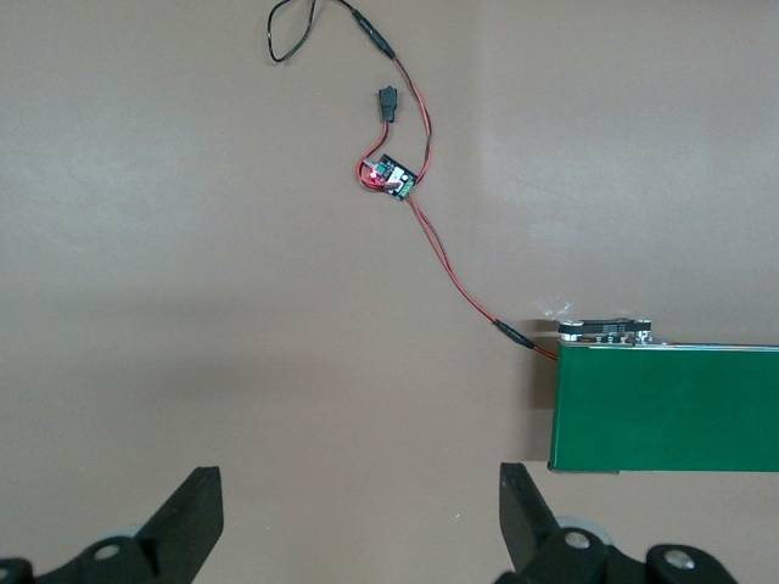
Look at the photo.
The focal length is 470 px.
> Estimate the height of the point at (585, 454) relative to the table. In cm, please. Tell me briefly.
Its height is 7.1 centimetres.
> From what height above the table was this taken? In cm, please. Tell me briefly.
It's 58.2 centimetres up.
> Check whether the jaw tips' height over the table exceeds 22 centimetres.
yes
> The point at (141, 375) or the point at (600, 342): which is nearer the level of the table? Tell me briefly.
It's the point at (141, 375).
